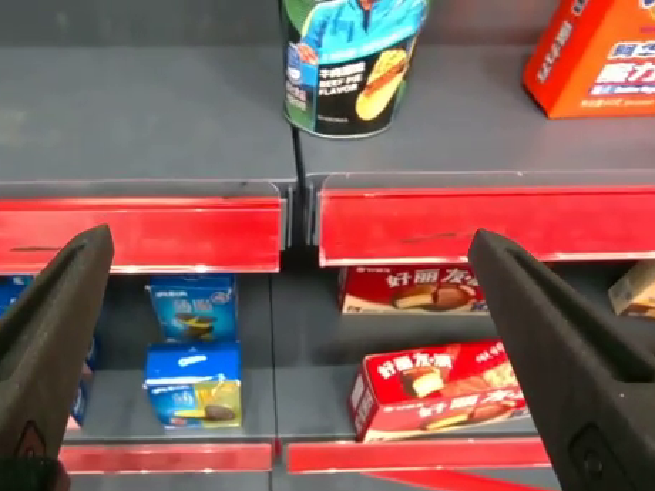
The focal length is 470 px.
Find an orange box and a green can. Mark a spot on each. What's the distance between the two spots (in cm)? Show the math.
Orange box: pixel (634, 59), depth ≈ 24.0 cm
Green can: pixel (358, 64), depth ≈ 22.3 cm
Offset across the image ≈ 14.8 cm
Depth offset = 24.0 - 22.3 = 1.7 cm
Total distance = √(offset across the image² + depth offset²) = √(14.8² + 1.7²) = 14.9 cm
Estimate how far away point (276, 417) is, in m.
0.582
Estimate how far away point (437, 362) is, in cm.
50.1
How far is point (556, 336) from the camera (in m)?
0.089
